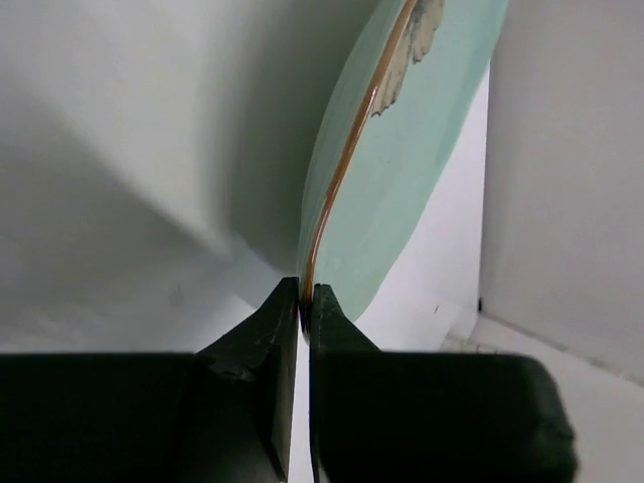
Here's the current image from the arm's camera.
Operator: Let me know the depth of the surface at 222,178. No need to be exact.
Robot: Approx. 5 inches.
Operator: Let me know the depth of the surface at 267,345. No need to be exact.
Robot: Approx. 3 inches.
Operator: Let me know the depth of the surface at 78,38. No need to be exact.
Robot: Approx. 3 inches.
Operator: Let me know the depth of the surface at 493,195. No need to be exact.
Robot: Approx. 22 inches.
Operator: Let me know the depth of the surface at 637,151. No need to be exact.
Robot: Approx. 15 inches.
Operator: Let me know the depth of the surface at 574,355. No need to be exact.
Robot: Approx. 36 inches.
